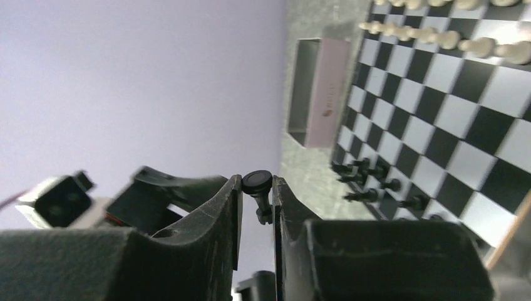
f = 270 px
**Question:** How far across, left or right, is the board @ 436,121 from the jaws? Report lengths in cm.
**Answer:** Right 16.7 centimeters.

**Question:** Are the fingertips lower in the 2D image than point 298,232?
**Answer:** No.

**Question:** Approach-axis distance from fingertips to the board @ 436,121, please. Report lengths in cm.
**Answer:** 10.9 centimeters.

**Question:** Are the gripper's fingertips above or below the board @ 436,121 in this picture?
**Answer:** Below.

